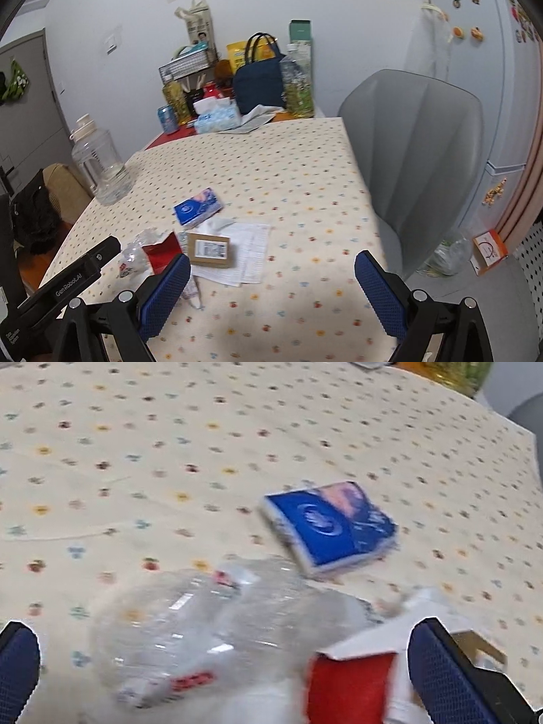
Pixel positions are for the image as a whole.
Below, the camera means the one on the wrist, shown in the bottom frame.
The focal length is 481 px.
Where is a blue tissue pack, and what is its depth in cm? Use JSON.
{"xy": [331, 528], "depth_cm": 26.4}
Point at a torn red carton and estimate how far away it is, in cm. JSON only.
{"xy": [350, 692], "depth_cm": 16.6}
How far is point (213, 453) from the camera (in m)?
0.32
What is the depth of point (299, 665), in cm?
17.7
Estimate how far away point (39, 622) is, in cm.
19.5
